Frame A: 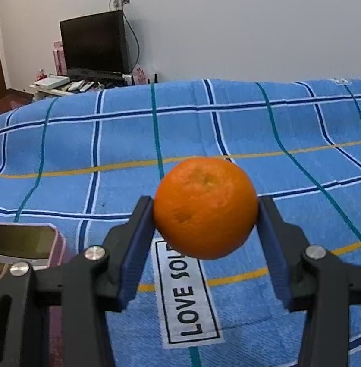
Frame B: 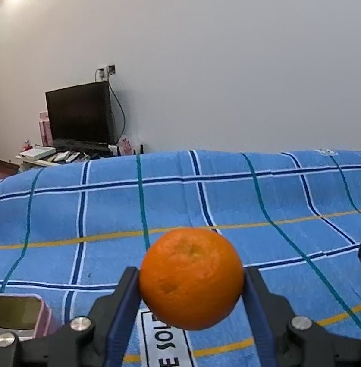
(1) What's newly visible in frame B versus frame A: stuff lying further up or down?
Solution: up
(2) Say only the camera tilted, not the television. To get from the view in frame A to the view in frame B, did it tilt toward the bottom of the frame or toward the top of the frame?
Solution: toward the top of the frame
